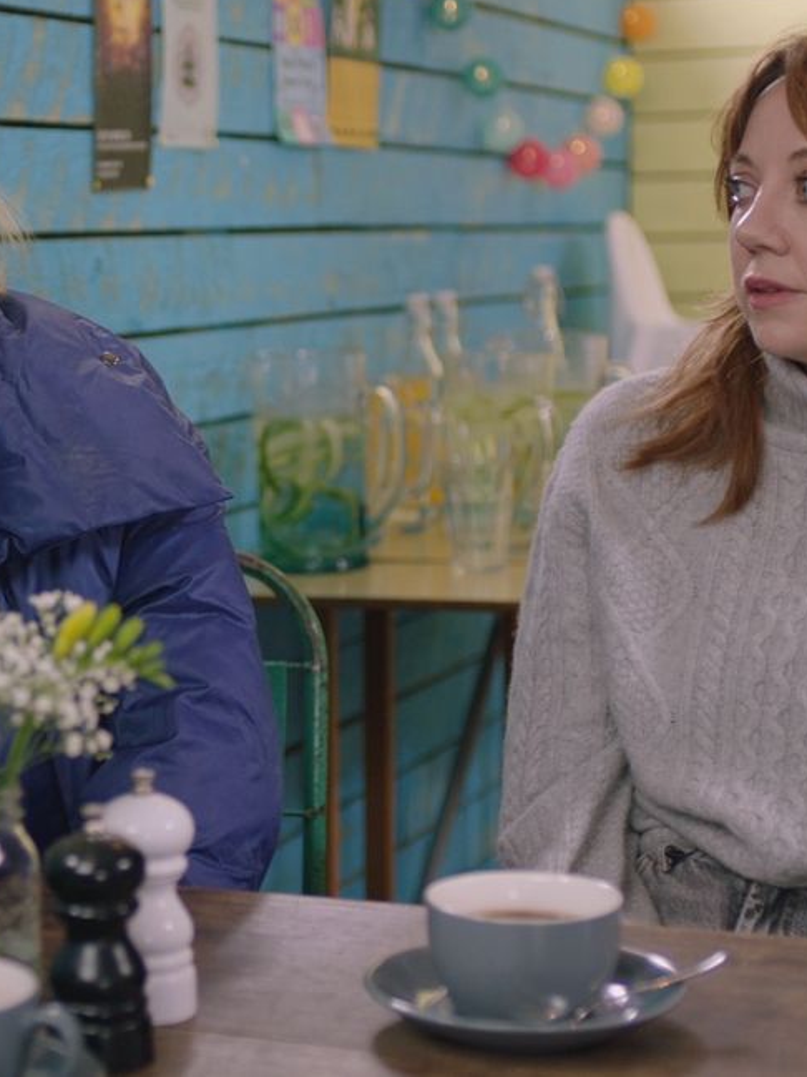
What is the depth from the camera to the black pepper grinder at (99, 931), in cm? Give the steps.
Edge pixels: (95, 824), (107, 1073)
Physical size across the view: about 13.9 cm
Apparent size = sqrt((107 - 95)^2 + (1073 - 824)^2) = 249 px
Focal length: about 2250 px
Depth = focal length * physical size / apparent size = 2250 * 13.9 / 249 = 125.6 cm
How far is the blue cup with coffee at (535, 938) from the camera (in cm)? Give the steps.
Edge pixels: (427, 946), (620, 946)
Physical size across the view: about 11.1 cm
Apparent size = 620 - 427 = 193 px
Depth = focal length * physical size / apparent size = 2250 * 11.1 / 193 = 129.4 cm
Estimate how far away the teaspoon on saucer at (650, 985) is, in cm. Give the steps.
Edge pixels: (554, 1021), (727, 952)
Physical size across the view: about 10.9 cm
Apparent size = sqrt((727 - 554)^2 + (1021 - 952)^2) = 186 px
Depth = focal length * physical size / apparent size = 2250 * 10.9 / 186 = 131.9 cm
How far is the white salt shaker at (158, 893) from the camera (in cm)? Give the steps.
Edge pixels: (135, 772), (195, 1015)
Physical size across the view: about 14.9 cm
Apparent size = sqrt((195 - 135)^2 + (1015 - 772)^2) = 250 px
Depth = focal length * physical size / apparent size = 2250 * 14.9 / 250 = 134.1 cm
